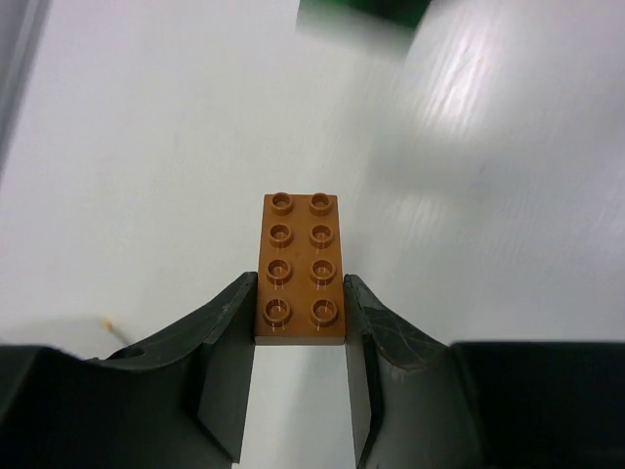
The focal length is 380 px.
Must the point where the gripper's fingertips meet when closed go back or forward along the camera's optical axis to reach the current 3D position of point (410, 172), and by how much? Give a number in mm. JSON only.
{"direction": "forward", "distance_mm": 127}

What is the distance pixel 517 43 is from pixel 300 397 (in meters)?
0.30

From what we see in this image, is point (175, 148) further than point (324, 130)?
Yes

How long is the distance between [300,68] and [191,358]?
271 millimetres

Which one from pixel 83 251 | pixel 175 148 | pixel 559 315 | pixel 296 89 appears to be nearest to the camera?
pixel 559 315

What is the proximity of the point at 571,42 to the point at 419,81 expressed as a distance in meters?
0.10

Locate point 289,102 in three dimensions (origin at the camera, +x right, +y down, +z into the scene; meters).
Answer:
(-0.020, -0.107, 0.297)

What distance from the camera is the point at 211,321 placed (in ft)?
0.31

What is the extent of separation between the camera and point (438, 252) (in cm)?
27.3

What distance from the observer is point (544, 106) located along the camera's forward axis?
25.5 cm

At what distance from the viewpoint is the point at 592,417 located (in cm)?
3.0

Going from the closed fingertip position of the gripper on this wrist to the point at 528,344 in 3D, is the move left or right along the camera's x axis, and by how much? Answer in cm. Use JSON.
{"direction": "right", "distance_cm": 2.5}

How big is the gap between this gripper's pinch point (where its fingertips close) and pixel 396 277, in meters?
0.15

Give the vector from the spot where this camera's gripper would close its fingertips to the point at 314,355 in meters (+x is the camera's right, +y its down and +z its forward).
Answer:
(0.006, 0.073, 0.147)

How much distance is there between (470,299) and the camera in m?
0.27

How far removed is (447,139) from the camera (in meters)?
0.27

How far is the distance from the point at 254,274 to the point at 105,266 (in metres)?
0.26

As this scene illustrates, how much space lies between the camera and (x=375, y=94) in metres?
0.28

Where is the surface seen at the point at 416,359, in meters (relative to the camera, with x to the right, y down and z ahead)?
(0.011, 0.013, 0.040)

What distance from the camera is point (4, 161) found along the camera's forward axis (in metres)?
0.37

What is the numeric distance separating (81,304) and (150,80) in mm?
211

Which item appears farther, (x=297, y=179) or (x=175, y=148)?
(x=175, y=148)

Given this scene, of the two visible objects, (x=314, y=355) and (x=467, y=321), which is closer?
(x=467, y=321)

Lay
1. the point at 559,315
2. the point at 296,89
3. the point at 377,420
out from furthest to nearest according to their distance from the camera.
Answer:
the point at 296,89
the point at 559,315
the point at 377,420

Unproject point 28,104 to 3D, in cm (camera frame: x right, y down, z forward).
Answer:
(-27.3, -12.9, 35.9)

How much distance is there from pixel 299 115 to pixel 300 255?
18.4 centimetres

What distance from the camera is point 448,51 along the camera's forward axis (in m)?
0.27
